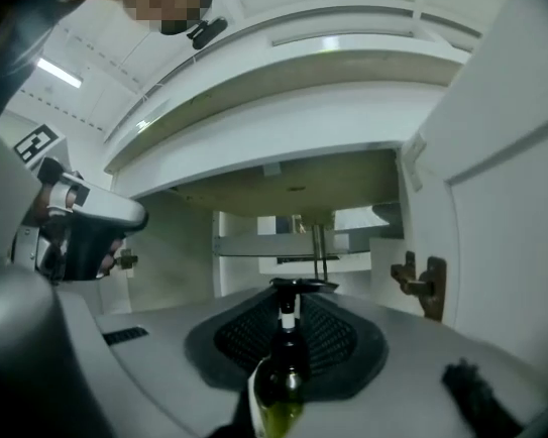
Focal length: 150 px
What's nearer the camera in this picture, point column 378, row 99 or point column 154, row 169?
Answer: Point column 378, row 99
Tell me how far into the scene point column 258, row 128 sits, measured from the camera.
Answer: Around 15.4 centimetres
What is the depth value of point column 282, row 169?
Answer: Around 19.8 centimetres
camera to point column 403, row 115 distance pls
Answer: Around 10.1 centimetres
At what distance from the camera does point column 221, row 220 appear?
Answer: Around 71.2 centimetres
